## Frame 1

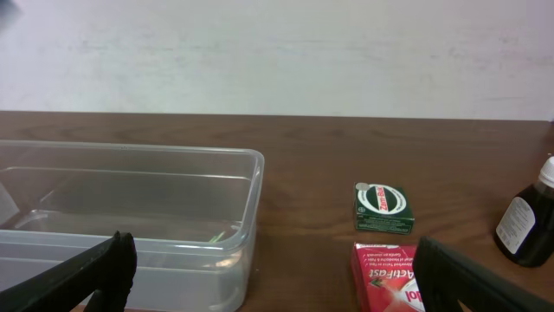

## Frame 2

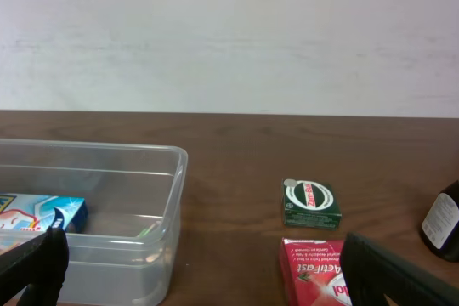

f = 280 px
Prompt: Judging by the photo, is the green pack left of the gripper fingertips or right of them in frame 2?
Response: right

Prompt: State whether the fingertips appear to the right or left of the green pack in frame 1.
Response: left

